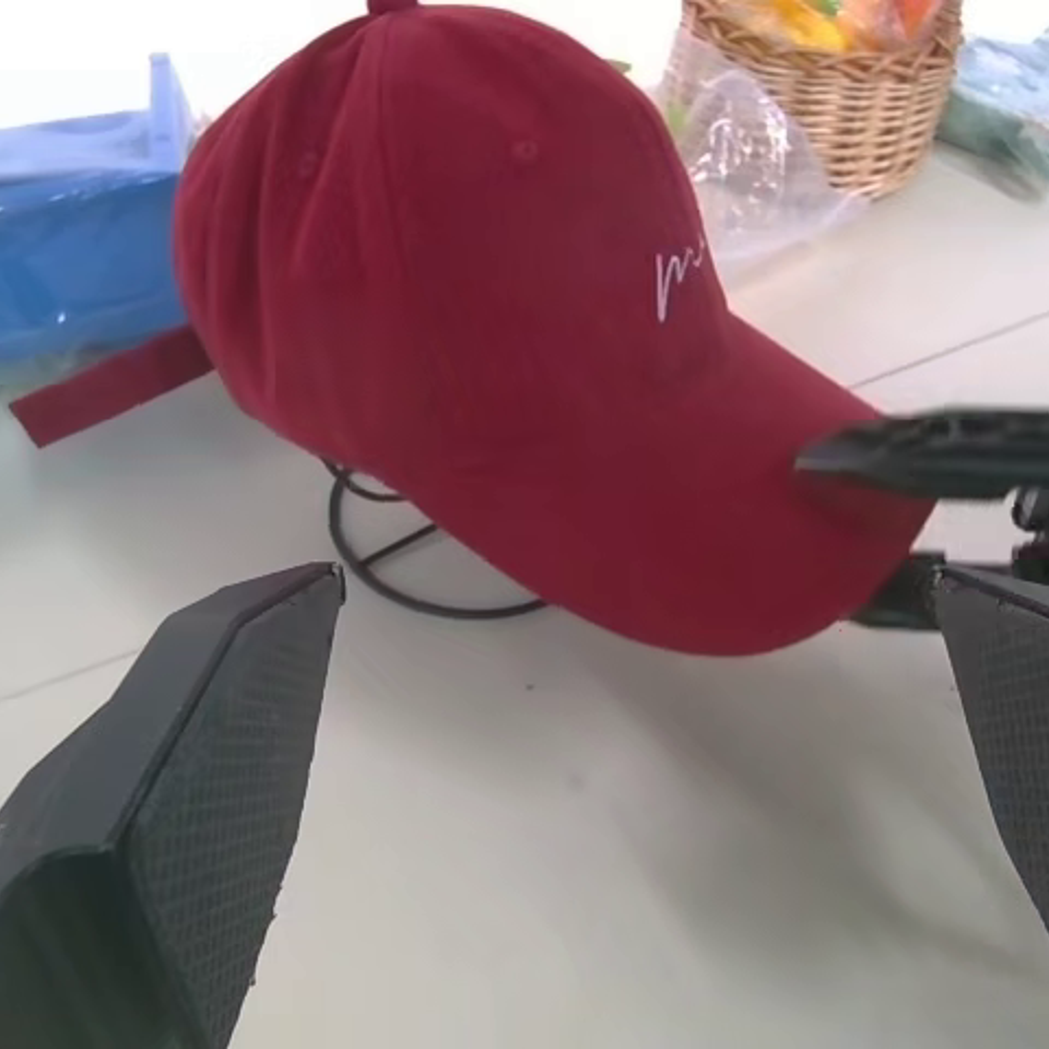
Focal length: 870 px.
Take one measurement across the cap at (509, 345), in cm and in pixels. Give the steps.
True span ≈ 13.9 cm
Edge pixels: (448, 532), (604, 62)
Apparent span = √((604 - 448)² + (532 - 62)²) = 495 px
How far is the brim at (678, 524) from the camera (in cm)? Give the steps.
True span ≈ 7.3 cm
Edge pixels: (624, 414), (744, 655)
Apparent span = √((744 - 624)² + (655 - 414)²) = 269 px
Distance from the camera = focal length × true span / apparent span = 870 × 7.3 / 269 = 23.6 cm
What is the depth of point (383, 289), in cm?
22.3
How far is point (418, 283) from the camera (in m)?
0.222
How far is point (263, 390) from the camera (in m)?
0.249
